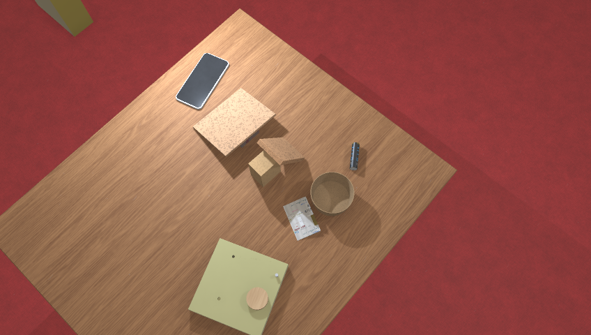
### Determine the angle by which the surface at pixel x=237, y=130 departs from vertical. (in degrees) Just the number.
74

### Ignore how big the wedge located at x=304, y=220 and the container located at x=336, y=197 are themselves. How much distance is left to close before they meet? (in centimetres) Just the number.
1.0

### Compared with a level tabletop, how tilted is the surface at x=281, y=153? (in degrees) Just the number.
52

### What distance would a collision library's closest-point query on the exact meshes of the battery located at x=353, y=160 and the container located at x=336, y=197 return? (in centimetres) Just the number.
3.9

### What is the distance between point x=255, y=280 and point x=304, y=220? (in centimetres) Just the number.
17.4

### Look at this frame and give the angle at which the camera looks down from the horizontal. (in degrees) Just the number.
68

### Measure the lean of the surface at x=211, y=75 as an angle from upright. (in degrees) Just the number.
90

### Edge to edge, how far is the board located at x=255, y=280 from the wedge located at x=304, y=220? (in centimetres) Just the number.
6.0

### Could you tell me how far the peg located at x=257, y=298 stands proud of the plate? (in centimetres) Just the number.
0.9

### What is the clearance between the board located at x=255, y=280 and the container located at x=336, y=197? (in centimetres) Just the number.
13.6

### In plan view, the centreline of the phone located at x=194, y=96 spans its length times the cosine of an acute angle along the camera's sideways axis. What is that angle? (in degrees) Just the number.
64

